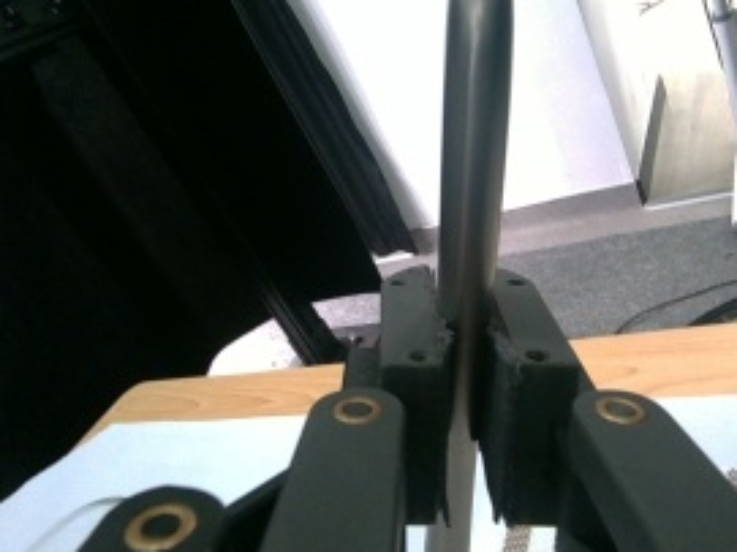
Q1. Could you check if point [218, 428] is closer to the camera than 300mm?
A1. no

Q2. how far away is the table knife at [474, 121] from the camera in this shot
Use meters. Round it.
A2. 0.08m

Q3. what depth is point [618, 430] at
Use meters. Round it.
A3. 0.07m

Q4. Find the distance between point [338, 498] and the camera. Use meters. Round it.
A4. 0.06m

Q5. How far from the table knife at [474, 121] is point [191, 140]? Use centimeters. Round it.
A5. 142cm

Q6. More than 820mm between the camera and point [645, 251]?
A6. yes

